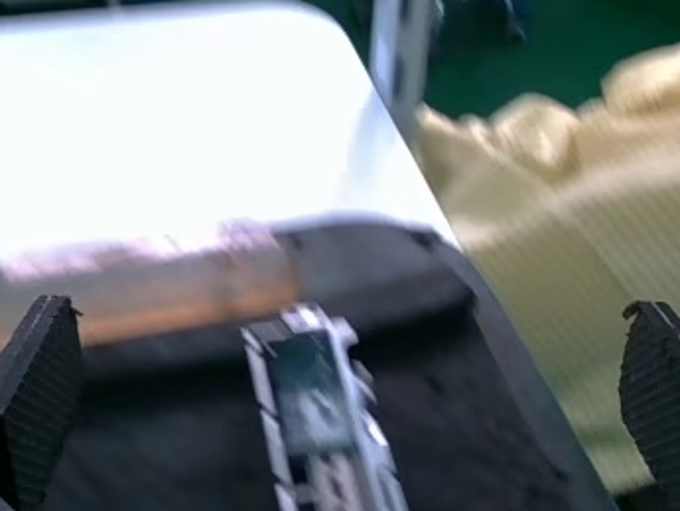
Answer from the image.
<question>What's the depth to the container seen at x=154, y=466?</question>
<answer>0.264 metres</answer>
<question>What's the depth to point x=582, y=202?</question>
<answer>0.386 metres</answer>
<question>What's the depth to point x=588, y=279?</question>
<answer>0.383 metres</answer>
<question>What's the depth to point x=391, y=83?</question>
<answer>0.432 metres</answer>
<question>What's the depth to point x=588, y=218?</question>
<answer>0.383 metres</answer>
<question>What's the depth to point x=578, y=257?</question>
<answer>0.383 metres</answer>
